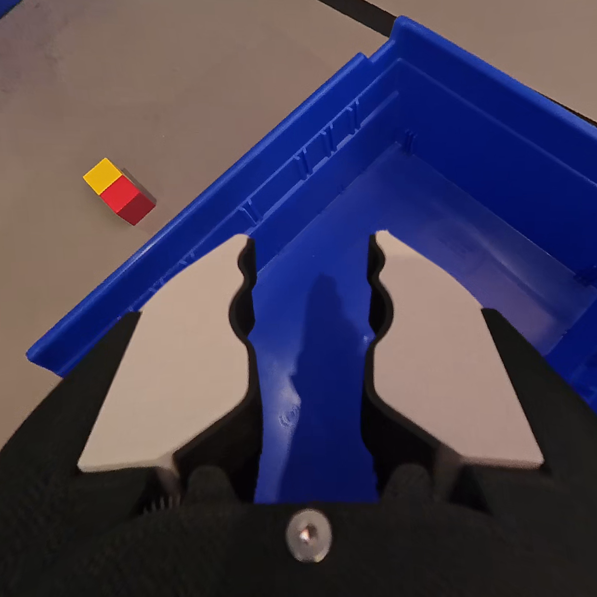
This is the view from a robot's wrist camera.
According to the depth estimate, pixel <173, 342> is 88 millimetres from the camera.
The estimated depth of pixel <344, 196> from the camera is 304 millimetres.
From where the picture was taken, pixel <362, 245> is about 293 millimetres away.
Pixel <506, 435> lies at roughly 67 millimetres from the camera.
